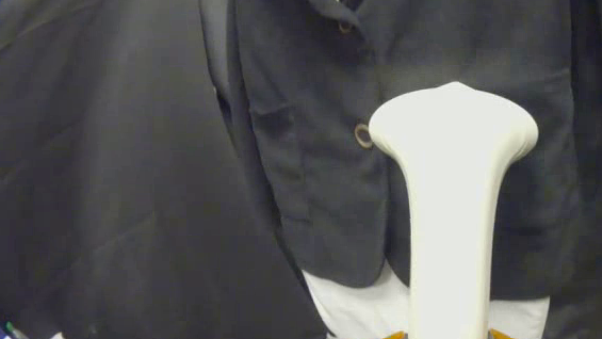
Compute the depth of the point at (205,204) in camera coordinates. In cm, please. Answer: I'd estimate 102 centimetres.
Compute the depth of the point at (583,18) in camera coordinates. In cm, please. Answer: I'd estimate 19 centimetres.
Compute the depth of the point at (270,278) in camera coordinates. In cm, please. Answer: I'd estimate 106 centimetres.
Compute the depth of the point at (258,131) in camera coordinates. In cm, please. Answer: I'd estimate 41 centimetres.
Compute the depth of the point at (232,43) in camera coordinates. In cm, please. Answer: I'd estimate 40 centimetres.
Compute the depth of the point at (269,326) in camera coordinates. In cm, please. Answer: I'd estimate 101 centimetres.
